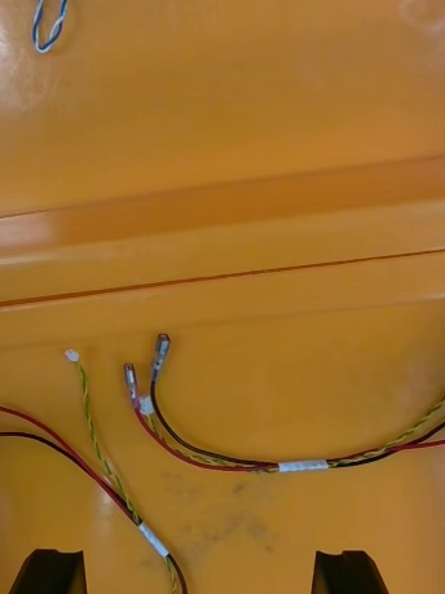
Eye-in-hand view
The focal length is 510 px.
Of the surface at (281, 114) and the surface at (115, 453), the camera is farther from the surface at (115, 453).
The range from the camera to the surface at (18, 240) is 0.18 m.
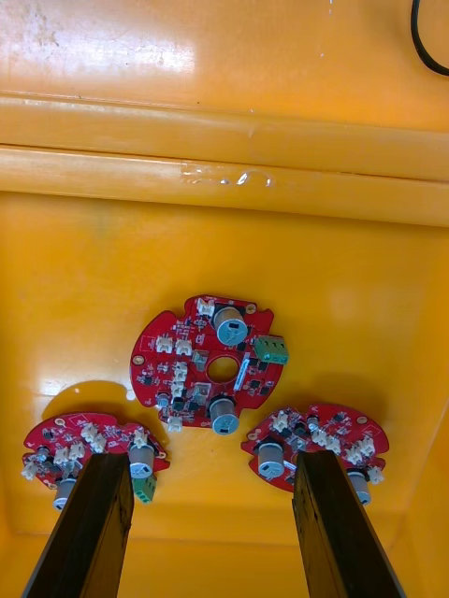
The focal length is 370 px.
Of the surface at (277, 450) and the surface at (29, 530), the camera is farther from the surface at (29, 530).
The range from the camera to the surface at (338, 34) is 0.16 m.
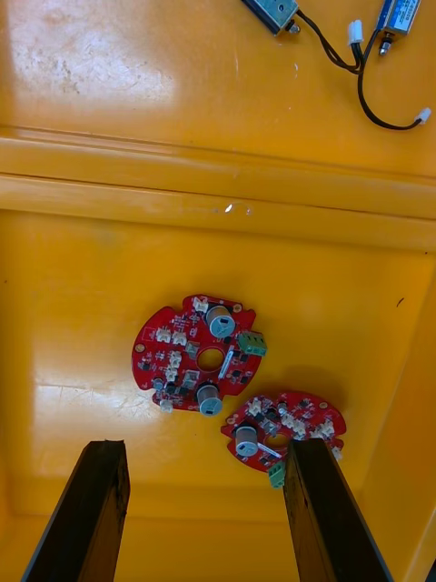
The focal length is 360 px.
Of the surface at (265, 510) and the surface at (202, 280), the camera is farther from the surface at (265, 510).
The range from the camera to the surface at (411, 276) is 0.24 m.
